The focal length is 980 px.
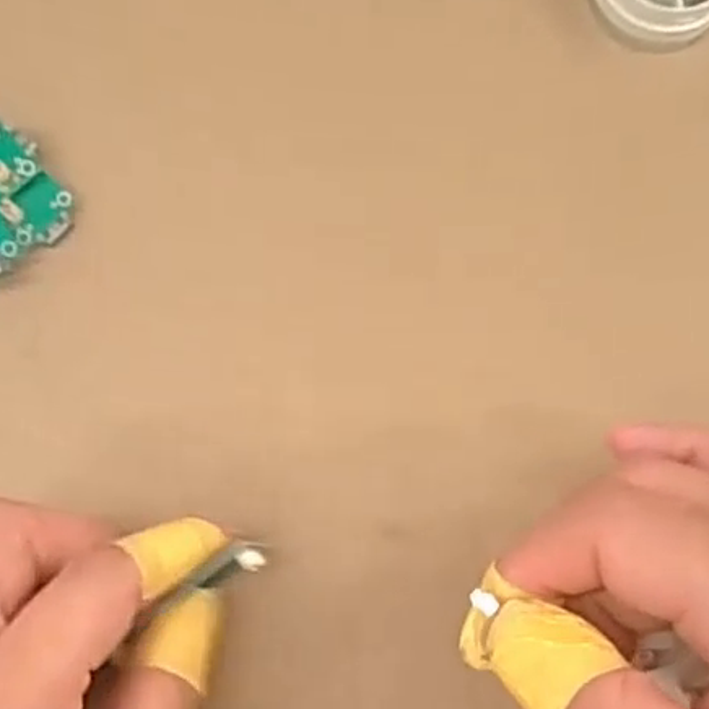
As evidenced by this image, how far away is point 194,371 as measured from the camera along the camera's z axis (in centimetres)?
26.9

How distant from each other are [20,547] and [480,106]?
17.3 centimetres

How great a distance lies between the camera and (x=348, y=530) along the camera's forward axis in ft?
0.833

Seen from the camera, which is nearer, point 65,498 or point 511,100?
point 65,498

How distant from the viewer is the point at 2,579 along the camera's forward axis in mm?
211

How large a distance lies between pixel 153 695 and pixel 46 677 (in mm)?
30

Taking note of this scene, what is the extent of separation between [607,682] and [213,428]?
13.9 cm

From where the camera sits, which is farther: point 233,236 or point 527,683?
point 233,236

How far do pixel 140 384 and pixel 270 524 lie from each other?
0.167 feet

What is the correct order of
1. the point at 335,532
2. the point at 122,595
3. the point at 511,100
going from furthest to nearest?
the point at 511,100
the point at 335,532
the point at 122,595

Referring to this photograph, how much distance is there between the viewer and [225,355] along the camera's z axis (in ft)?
0.889

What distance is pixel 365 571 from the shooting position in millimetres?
251

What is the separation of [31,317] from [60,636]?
10.2 cm

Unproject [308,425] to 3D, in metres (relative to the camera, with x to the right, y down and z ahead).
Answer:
(-0.012, 0.020, 0.266)

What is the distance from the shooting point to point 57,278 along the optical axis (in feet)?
0.898

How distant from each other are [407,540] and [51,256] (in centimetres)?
12.1

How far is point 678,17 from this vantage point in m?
0.269

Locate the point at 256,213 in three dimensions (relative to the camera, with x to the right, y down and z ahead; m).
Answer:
(-0.026, -0.038, 0.282)

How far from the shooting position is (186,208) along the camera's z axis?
280 millimetres

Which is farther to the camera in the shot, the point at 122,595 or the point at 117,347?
the point at 117,347

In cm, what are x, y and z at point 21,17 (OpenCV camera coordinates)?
(-9.0, -9.0, 29.3)

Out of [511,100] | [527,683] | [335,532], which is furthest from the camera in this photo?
[511,100]

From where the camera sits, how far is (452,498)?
0.246m
